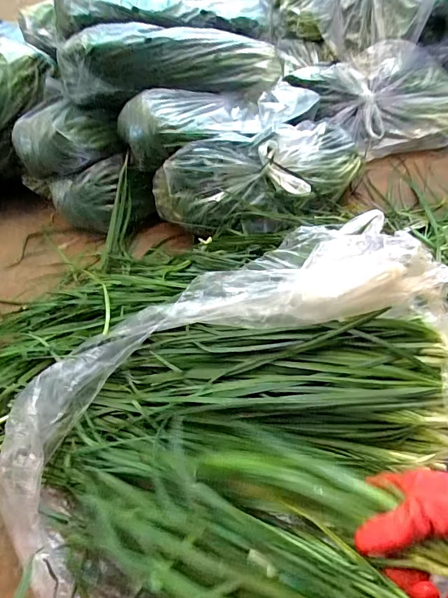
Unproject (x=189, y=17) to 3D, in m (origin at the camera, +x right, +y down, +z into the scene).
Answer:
(-0.068, -0.552, 0.776)

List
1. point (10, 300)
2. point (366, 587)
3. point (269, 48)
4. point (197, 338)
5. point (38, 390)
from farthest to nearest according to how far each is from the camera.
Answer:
point (269, 48)
point (10, 300)
point (197, 338)
point (38, 390)
point (366, 587)

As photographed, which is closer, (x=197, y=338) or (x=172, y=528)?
(x=172, y=528)

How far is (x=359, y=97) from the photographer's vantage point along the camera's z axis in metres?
0.937

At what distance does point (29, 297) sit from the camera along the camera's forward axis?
0.724 metres

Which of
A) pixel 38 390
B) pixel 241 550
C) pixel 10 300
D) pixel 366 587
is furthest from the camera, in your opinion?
pixel 10 300

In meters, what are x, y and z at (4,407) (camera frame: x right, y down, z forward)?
(-0.307, 0.152, 0.553)

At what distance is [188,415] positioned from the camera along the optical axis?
49.0 centimetres

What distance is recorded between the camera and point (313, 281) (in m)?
0.494

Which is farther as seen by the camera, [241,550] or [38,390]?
[38,390]

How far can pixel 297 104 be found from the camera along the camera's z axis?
0.798 meters

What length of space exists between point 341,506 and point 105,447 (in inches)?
10.72

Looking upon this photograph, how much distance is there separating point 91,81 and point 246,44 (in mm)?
319

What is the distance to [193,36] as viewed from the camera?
76.4cm

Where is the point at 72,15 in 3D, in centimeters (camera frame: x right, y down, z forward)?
(-28.5, -53.1, 74.2)

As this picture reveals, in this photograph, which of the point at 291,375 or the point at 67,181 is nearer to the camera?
the point at 291,375

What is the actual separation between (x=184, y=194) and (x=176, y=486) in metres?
0.500

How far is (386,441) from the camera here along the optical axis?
45.0 cm

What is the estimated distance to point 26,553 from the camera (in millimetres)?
425

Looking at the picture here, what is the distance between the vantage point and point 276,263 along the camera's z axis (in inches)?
21.99

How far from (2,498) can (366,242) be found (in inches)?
20.35

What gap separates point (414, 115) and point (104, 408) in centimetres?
92.9

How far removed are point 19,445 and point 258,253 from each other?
17.70 inches
